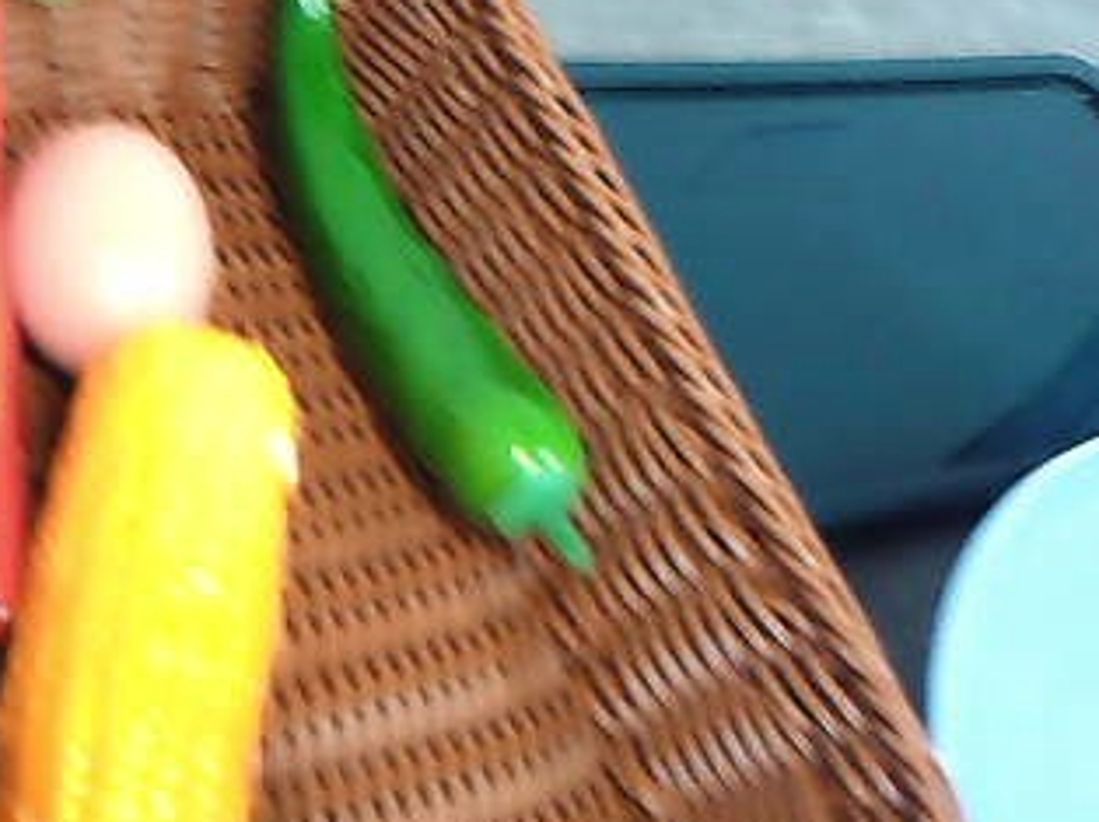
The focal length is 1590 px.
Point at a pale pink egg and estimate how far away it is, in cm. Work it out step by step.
Pixel: (110, 232)
Edges: (8, 277), (201, 194)
Apparent span = √((201 - 8)² + (277 - 194)²) = 210 px
Physical span ≈ 4.4 cm
Distance from the camera = focal length · physical span / apparent span = 1590 · 4.4 / 210 = 33.3 cm
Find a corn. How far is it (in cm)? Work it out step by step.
Pixel: (145, 662)
Edges: (5, 669), (264, 712)
Apparent span = √((264 - 5)² + (712 - 669)²) = 263 px
Physical span ≈ 4.6 cm
Distance from the camera = focal length · physical span / apparent span = 1590 · 4.6 / 263 = 27.8 cm
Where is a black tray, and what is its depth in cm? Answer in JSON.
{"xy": [897, 264], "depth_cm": 49.7}
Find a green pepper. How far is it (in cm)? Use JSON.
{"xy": [411, 295], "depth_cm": 36.9}
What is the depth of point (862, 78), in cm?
53.8
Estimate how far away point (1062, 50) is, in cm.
60.4
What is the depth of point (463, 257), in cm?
40.1
